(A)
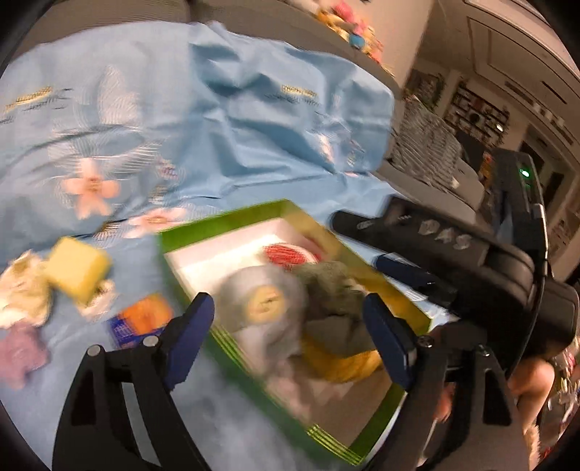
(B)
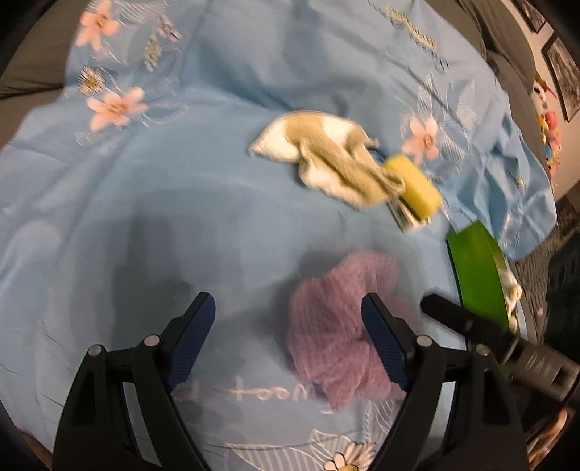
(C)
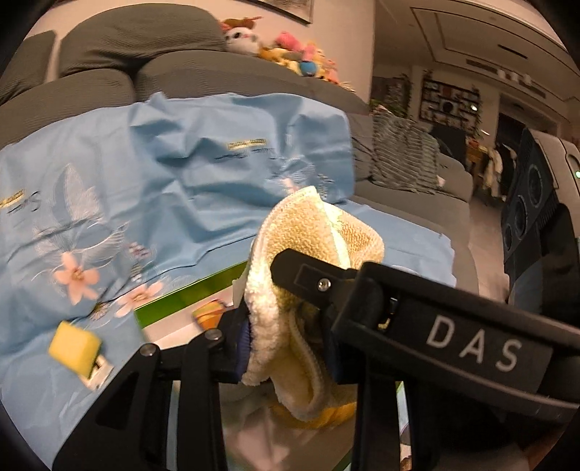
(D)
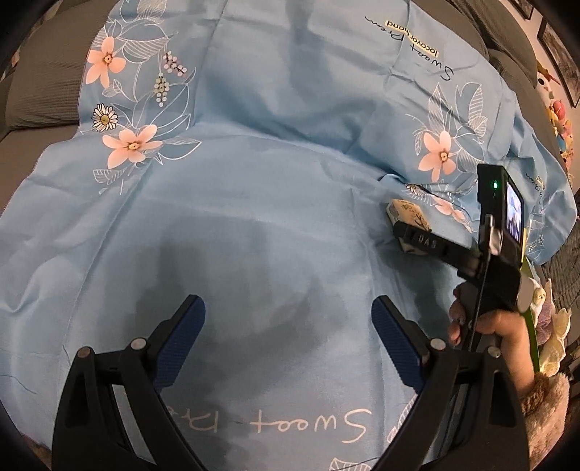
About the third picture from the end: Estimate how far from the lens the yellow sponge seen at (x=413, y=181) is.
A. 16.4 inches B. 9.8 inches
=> B.
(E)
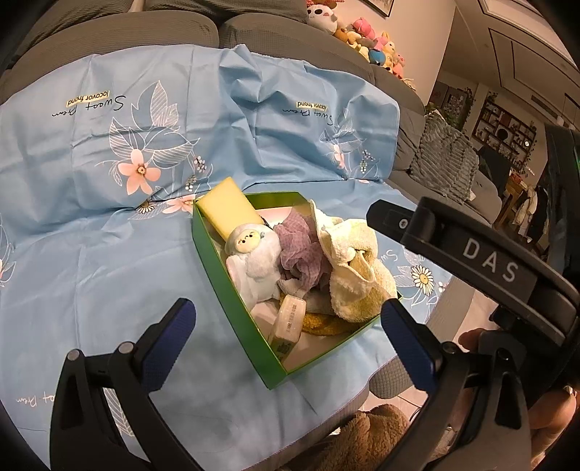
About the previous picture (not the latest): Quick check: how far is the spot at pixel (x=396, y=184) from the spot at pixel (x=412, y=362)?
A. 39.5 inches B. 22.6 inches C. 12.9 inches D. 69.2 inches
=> C.
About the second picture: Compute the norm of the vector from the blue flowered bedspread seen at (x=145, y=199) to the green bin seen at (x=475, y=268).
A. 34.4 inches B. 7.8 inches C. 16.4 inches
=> C.
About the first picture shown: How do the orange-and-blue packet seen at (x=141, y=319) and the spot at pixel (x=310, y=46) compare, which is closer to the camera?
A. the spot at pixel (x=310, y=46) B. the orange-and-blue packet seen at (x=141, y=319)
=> B.
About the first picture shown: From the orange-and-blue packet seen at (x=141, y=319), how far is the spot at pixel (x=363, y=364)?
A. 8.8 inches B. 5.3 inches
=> A.
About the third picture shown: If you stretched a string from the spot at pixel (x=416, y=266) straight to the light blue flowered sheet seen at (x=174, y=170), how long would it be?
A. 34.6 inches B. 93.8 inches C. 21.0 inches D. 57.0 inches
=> C.
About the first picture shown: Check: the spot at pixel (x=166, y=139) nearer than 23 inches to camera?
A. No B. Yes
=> B.
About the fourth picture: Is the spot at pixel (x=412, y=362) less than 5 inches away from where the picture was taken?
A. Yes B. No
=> A.
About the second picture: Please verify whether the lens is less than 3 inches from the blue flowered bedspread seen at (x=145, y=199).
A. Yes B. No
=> B.
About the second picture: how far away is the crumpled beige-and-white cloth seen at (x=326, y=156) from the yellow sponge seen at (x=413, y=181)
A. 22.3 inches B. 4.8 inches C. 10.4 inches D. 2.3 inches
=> B.
